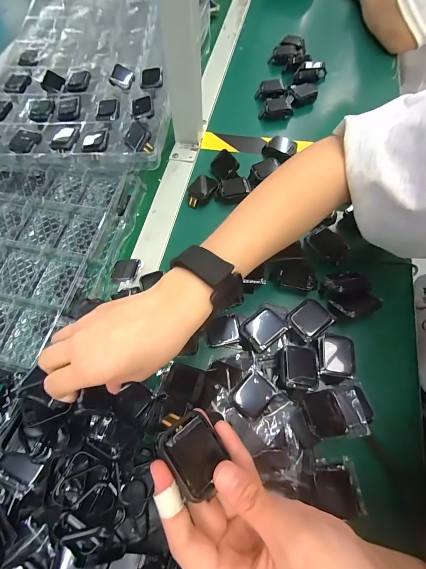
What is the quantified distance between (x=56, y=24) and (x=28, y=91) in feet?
0.615

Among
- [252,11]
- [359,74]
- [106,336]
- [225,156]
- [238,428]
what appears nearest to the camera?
[106,336]

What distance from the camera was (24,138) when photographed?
15.22 inches

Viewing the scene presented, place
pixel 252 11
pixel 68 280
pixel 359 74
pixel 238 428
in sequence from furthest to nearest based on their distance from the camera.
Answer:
pixel 252 11 > pixel 359 74 > pixel 68 280 > pixel 238 428

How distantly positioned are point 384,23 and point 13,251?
75.7 centimetres

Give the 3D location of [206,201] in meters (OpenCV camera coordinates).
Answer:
(-0.013, -0.111, 0.395)

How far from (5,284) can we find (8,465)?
0.206 metres

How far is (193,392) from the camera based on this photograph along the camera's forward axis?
0.267 meters

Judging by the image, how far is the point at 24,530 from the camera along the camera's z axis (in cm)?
19.8

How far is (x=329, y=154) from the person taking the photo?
262 millimetres

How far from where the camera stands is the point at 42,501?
0.211 metres

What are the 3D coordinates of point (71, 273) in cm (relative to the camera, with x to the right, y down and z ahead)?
(-17.6, -1.0, 32.5)

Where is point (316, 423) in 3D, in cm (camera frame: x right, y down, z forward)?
(9.5, 13.2, 25.2)

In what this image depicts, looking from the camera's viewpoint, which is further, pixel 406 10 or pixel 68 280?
pixel 406 10

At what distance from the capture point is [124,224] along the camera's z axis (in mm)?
367

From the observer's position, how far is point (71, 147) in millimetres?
386

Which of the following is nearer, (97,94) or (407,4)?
(97,94)

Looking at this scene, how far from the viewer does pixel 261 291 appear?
1.087 feet

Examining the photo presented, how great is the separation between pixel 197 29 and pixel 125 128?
142mm

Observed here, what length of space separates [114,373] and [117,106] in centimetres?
41.4

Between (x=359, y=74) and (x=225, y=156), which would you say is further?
(x=359, y=74)

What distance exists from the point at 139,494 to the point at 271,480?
0.116 m

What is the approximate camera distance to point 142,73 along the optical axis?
460mm
